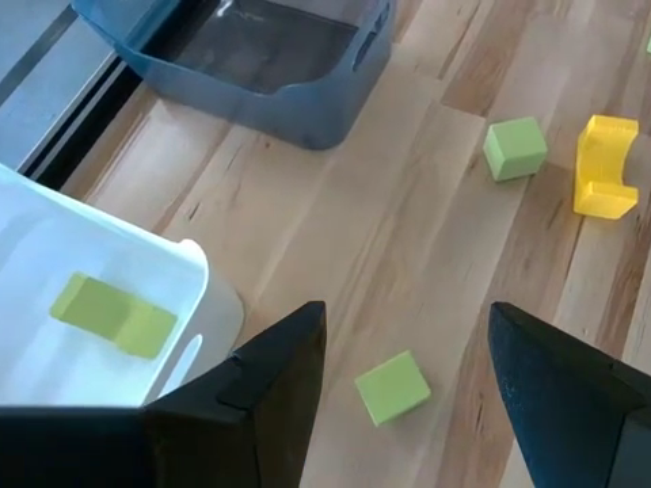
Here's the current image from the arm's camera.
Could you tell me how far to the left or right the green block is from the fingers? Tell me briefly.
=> Roughly 17.5 cm left.
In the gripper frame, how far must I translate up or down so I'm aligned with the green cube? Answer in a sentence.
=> Go 10.6 cm down.
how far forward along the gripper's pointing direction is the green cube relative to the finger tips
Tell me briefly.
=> About 11.3 cm.
